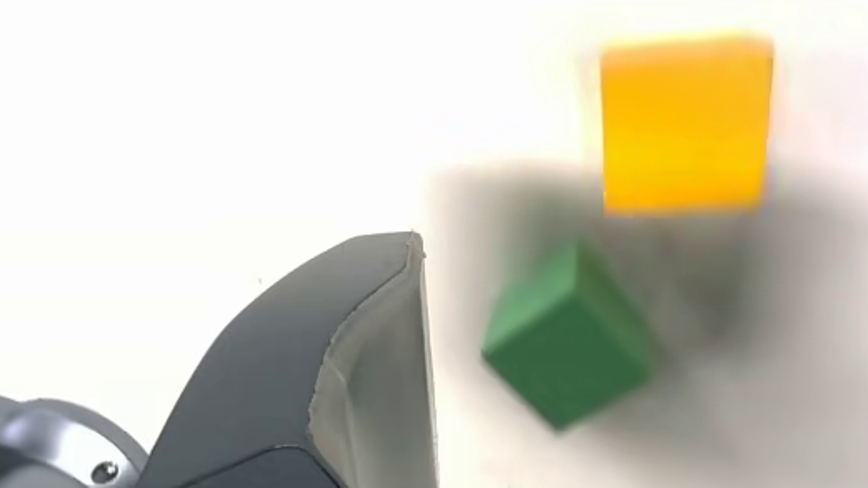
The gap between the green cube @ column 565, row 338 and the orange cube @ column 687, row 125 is 0.026 m.
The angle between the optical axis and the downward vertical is 27 deg.
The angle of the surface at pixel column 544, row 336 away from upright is 89 deg.
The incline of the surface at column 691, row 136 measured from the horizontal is 1 deg.
